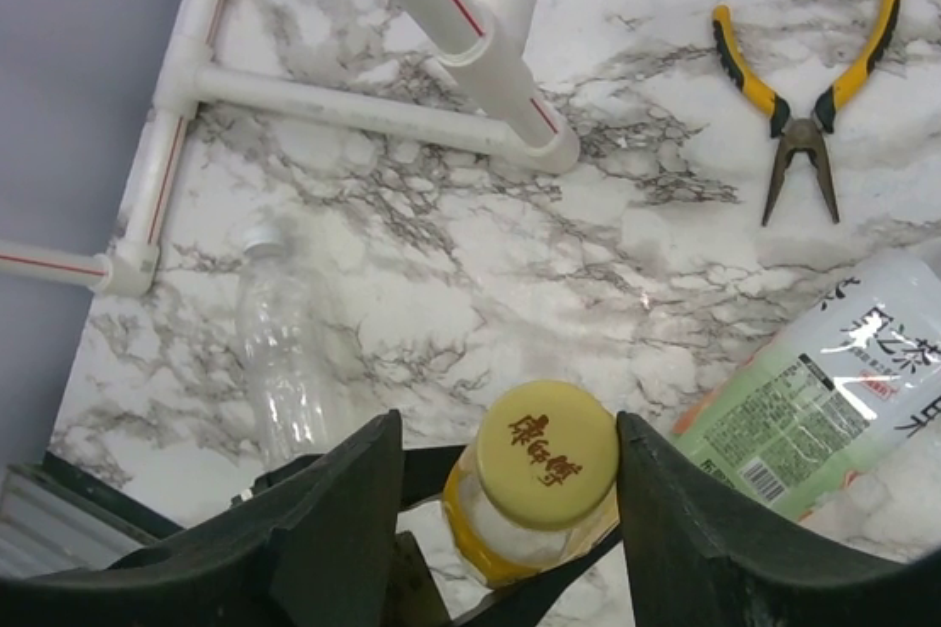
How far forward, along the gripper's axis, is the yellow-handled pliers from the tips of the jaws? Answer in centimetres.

28.3 cm

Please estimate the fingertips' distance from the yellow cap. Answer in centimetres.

1.7 cm

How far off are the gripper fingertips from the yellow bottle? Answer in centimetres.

2.0 cm

